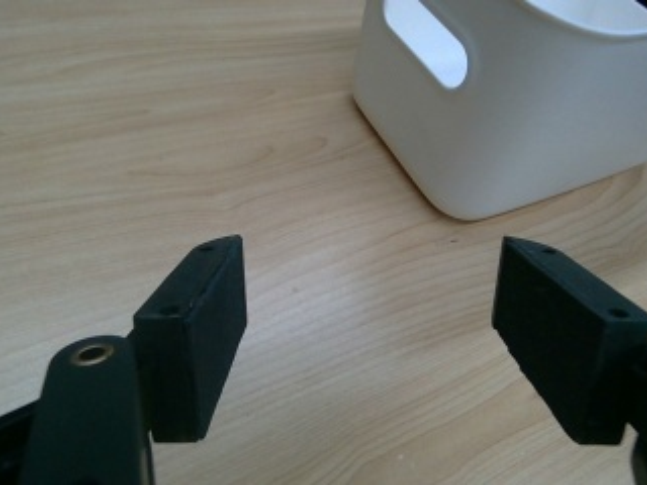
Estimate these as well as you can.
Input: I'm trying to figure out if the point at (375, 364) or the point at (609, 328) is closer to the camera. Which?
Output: The point at (609, 328)
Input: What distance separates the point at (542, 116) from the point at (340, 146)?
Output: 149 mm
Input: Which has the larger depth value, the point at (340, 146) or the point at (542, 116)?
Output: The point at (340, 146)
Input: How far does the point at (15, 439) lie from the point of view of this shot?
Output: 62 mm
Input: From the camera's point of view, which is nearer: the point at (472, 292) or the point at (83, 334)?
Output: The point at (83, 334)
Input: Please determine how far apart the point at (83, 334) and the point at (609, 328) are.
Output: 230 mm
